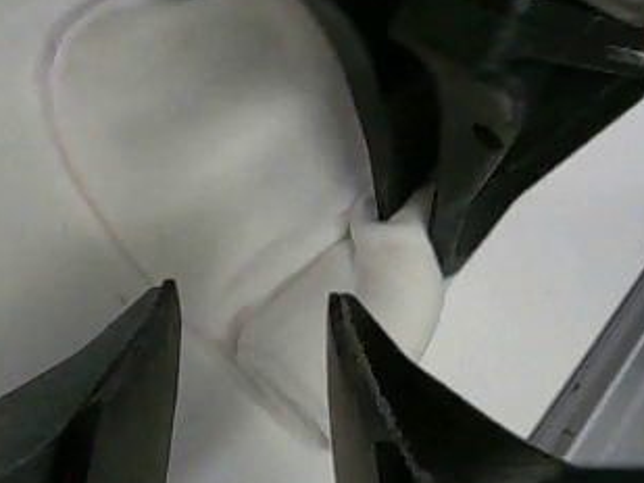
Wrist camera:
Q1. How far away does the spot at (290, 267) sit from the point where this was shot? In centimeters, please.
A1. 23.4 cm

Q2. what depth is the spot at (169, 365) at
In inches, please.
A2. 5.5 in

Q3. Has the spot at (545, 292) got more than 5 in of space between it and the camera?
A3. yes

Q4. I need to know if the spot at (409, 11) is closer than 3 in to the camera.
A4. no

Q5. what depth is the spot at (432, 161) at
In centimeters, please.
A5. 23.0 cm

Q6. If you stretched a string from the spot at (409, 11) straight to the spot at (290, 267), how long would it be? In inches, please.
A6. 4.3 in

